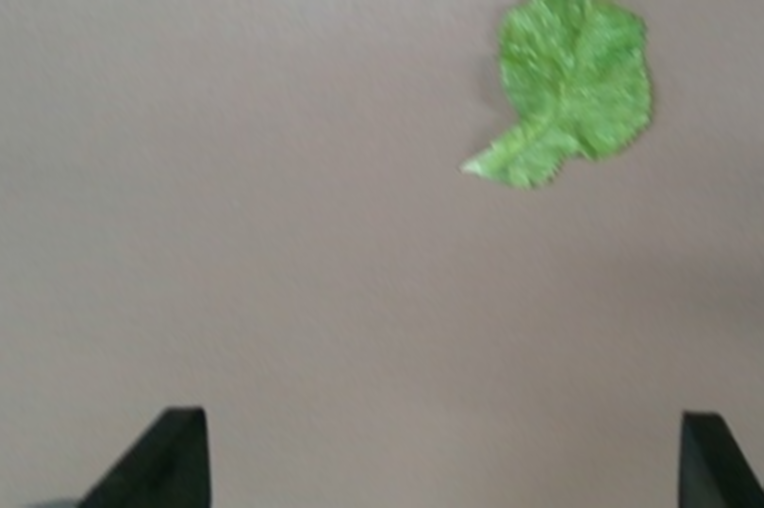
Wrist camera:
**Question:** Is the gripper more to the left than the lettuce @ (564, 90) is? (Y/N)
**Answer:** Y.

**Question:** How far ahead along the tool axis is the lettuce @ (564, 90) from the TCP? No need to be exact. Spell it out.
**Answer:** Four hundred thirty-nine millimetres.

